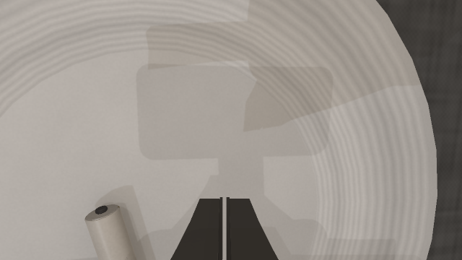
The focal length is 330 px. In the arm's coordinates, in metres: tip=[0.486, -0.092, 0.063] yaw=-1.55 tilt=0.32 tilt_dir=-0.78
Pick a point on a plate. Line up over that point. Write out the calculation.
Plate: pixel (213, 126)
Spot straight below the gripper: (203, 175)
Gap right in the picture ≈ 0.004 m
Gap up in the picture ≈ 0.017 m
Picture right, in the arm's axes = (cos(yaw), sin(yaw)) = (cos(-1.55), sin(-1.55)) = (0.021, -1.000)
Picture up, in the arm's axes = (-sin(yaw), cos(yaw)) = (1.000, 0.021)
Move = gap right × picture right + gap up × picture up = 0.004 × (0.021, -1.000) + 0.017 × (1.000, 0.021) = (0.017, -0.004) m
Goal = tip + move = (0.486, -0.092) + (0.017, -0.004) = (0.503, -0.096) m
Distance to move = √(0.017² + (-0.004)²) = 0.017 m
Lined up to begin with (within 0.02 m)? 0.017 < 0.02, so yes
